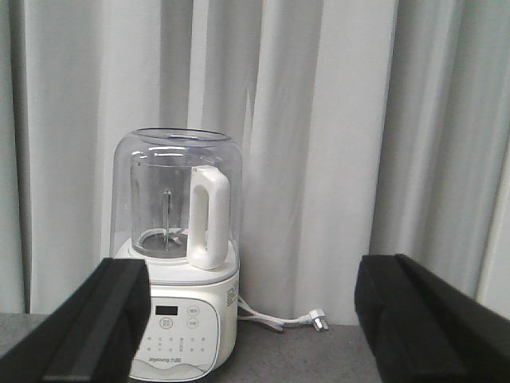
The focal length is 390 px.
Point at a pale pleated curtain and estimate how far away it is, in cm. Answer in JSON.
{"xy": [334, 119], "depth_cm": 72.3}
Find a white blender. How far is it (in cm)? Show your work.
Location: (180, 263)
Endpoints: (110, 253), (239, 258)
Size in pixels = √((239 - 110)² + (258 - 253)²) = 129 px
True size ≈ 20.0 cm
Depth = focal length · true size / size in pixels = 390 · 20.0 / 129 = 60.5 cm
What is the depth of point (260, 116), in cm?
69.4
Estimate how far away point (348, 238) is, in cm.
74.8
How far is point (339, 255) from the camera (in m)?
0.756
